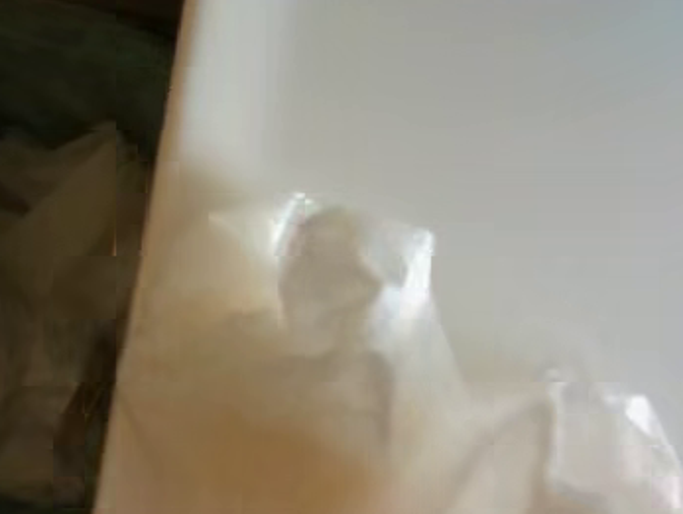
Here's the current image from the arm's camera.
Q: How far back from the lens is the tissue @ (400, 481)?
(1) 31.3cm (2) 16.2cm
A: 2
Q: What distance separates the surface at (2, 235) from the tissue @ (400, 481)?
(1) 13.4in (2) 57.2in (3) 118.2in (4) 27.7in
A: 4
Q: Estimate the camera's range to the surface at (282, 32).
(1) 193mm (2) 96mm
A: 1
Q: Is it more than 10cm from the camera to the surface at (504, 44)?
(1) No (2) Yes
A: 2
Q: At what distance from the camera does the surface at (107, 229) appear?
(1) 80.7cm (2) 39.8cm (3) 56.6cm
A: 1
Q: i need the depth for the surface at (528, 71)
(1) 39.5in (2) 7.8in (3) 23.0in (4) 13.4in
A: 2
